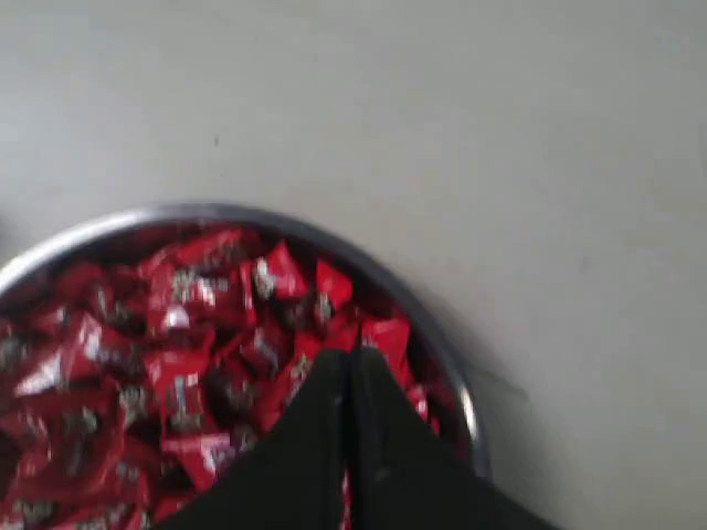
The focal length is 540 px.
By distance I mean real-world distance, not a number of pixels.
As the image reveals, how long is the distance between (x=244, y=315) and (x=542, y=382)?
139mm

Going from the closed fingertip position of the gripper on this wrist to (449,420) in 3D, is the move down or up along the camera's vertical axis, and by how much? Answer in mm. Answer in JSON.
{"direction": "down", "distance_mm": 41}

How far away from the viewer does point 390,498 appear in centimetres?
6.4

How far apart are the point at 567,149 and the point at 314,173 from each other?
13.1 cm

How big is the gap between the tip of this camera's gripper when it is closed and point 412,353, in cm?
11.6

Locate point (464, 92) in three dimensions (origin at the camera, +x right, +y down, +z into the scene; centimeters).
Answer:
(6.0, -8.0, 29.2)

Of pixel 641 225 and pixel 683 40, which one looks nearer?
pixel 641 225

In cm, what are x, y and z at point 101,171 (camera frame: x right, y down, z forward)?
(-12.6, -3.5, 27.6)

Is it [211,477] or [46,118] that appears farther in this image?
[46,118]

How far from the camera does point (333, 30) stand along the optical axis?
0.302 meters

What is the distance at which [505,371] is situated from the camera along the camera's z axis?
0.253m

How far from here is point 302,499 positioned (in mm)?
64

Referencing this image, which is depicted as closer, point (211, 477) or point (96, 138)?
point (211, 477)

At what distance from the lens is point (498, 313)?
0.853 ft

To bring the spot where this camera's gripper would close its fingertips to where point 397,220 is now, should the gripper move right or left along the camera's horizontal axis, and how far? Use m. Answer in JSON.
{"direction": "right", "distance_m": 0.023}

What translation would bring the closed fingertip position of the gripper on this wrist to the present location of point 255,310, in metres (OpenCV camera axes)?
(-0.040, -0.002, 0.111)

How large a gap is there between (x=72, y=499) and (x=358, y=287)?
0.139 metres

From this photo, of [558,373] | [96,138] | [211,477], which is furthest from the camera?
[96,138]

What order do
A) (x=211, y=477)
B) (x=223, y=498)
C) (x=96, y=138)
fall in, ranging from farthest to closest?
(x=96, y=138) > (x=211, y=477) > (x=223, y=498)

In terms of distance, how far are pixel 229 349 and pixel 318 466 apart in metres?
0.168

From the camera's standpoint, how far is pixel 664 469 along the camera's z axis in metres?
0.243

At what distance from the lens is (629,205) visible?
27.5 centimetres

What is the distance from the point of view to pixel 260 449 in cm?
7.7

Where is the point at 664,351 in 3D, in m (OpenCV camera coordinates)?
(0.146, 0.051, 0.256)

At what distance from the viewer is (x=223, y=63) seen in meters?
0.295

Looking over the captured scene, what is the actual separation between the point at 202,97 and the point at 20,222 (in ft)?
0.356

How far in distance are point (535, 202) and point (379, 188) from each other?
0.079 meters
